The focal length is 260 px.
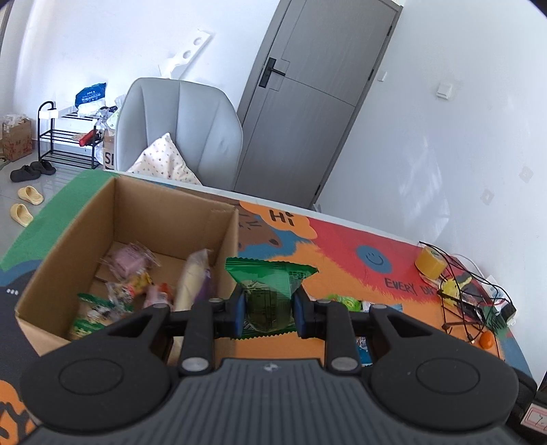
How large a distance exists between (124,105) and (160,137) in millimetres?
172

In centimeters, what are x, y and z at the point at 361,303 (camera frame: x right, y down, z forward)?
(12.8, 10.2, 32.9)

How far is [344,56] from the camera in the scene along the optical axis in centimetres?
145.8

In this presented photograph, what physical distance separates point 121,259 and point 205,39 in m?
1.65

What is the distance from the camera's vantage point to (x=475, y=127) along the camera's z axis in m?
0.73

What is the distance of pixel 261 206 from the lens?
506 mm

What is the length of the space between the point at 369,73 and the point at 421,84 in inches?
23.40

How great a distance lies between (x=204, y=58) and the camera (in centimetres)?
138.2

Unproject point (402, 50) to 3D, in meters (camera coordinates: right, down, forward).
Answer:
(0.896, -1.208, 1.226)

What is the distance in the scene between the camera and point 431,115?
997mm

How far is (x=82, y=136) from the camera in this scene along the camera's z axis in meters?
1.44

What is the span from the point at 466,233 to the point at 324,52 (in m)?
1.47

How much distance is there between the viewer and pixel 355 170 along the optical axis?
63.91 inches

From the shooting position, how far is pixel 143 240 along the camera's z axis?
0.940 ft

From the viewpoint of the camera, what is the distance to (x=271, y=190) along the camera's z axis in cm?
204.7

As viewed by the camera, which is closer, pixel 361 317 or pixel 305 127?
pixel 361 317

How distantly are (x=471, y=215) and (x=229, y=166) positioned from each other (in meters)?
0.93

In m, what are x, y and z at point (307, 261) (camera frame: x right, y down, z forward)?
(0.062, 0.052, 0.414)

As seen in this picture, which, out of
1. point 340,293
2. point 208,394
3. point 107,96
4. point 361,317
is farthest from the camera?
point 107,96

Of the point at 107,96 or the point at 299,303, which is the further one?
the point at 107,96

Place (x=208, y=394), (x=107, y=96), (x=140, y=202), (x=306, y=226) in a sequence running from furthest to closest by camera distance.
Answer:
1. (x=107, y=96)
2. (x=306, y=226)
3. (x=140, y=202)
4. (x=208, y=394)

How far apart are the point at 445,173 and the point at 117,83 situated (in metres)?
2.07

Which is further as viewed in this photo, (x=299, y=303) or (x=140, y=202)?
(x=140, y=202)
